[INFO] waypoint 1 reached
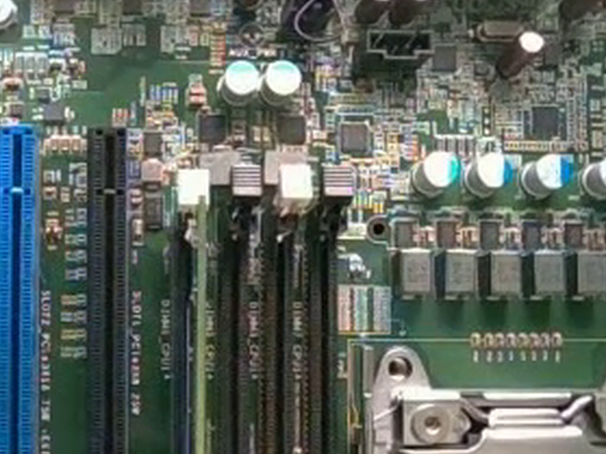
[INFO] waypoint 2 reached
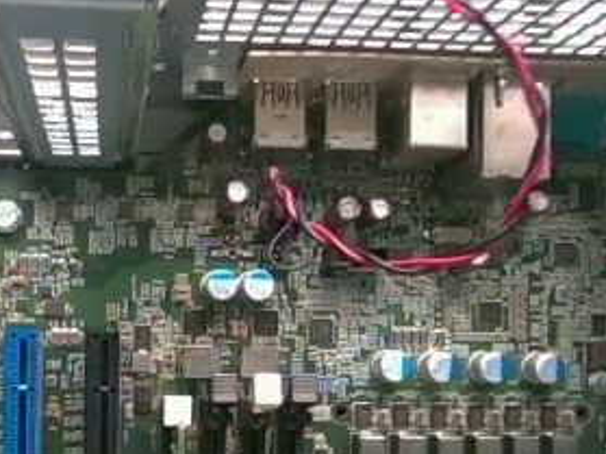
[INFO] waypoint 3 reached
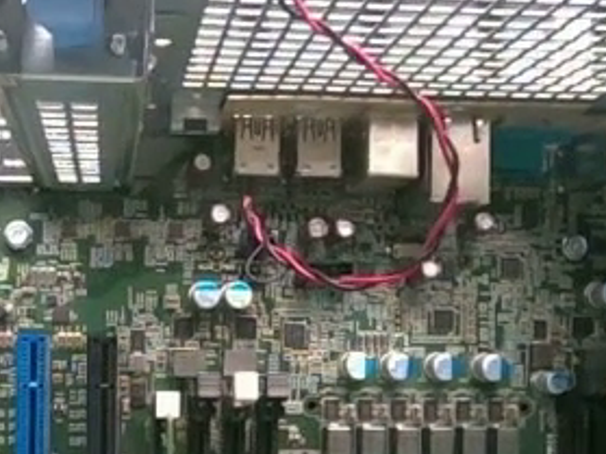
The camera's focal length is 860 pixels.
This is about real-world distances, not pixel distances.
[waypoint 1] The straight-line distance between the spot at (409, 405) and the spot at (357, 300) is 0.027 meters.
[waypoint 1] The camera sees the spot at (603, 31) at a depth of 0.231 meters.
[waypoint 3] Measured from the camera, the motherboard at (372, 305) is 0.271 meters away.
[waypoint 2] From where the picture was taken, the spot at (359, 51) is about 0.207 meters away.
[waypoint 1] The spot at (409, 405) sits 0.200 meters from the camera.
